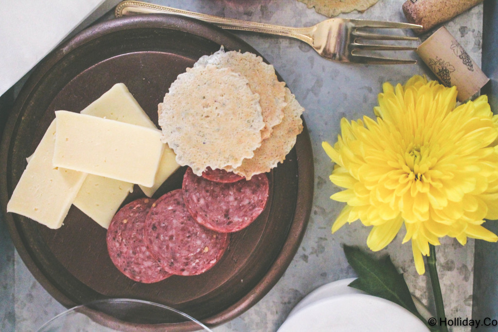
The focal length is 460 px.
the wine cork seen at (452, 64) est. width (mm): 23
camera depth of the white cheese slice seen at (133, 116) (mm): 276
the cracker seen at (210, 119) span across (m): 0.06
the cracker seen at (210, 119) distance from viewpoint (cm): 26
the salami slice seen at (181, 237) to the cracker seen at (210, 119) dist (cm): 7
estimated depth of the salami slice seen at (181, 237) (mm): 272
